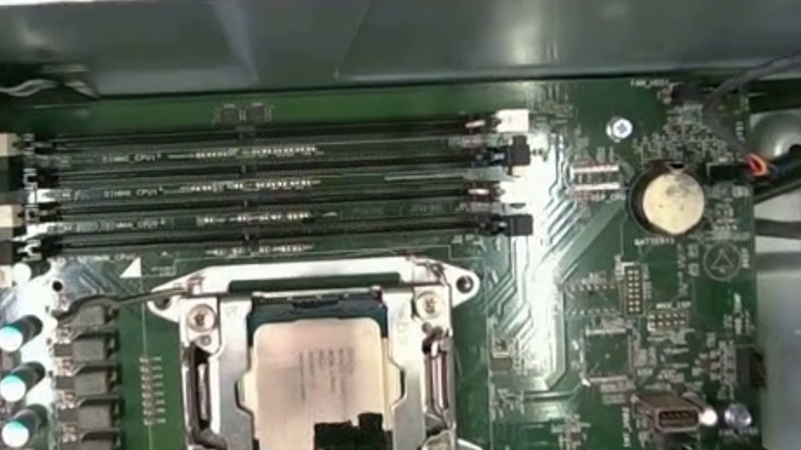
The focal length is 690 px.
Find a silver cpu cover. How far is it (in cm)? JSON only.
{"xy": [362, 344], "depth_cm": 20.8}
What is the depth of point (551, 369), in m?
0.219
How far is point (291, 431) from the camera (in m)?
0.207
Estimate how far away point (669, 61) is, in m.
0.188
